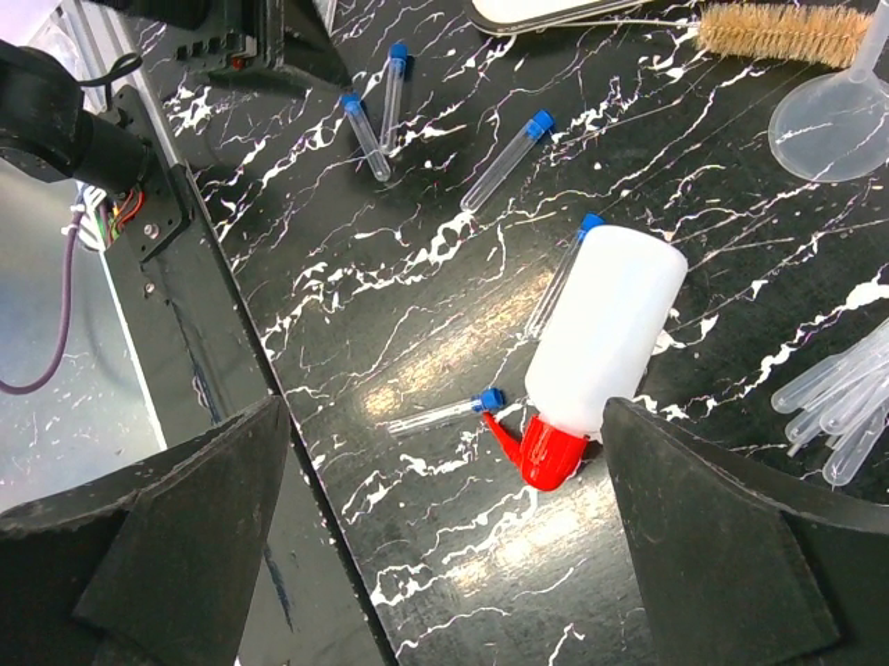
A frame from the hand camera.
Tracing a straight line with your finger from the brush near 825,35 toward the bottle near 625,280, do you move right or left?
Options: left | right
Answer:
left
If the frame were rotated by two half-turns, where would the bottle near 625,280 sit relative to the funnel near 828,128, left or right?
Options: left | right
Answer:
left
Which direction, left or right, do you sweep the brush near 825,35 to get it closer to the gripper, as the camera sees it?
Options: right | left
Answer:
left
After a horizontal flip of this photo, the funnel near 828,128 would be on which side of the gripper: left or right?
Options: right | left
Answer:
left
